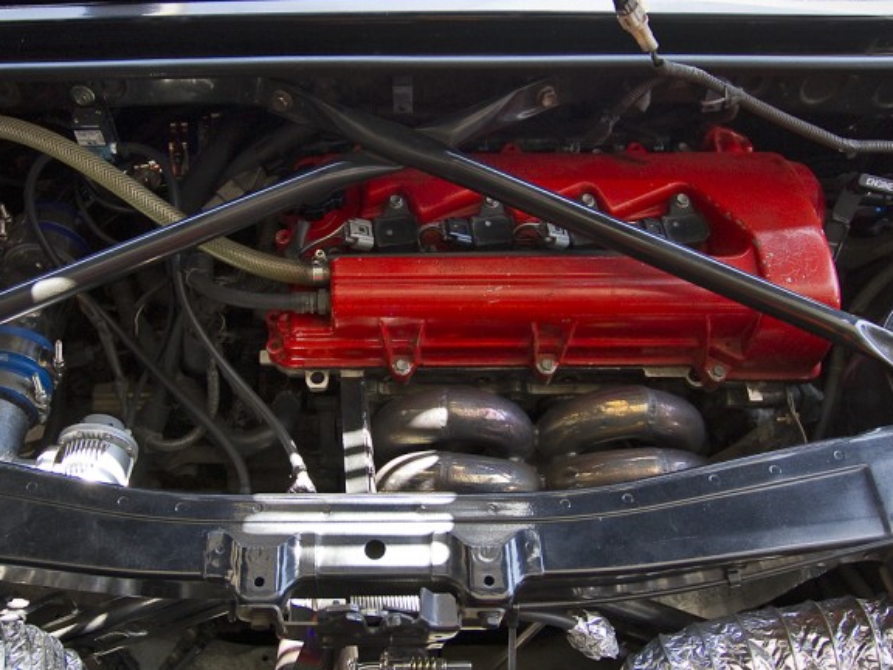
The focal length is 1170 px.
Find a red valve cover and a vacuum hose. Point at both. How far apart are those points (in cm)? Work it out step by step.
Red valve cover: at (571, 278), depth ≈ 97.5 cm
Vacuum hose: at (78, 166), depth ≈ 98.3 cm
Difference across the image ≈ 42.4 cm
Depth difference = 98.3 - 97.5 = 0.8 cm
Straight-line distance = √(difference across the image² + depth difference²) = √(42.4² + 0.8²) = 42.4 cm
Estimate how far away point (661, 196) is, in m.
1.018
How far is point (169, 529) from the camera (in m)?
0.798
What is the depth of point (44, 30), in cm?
95.5
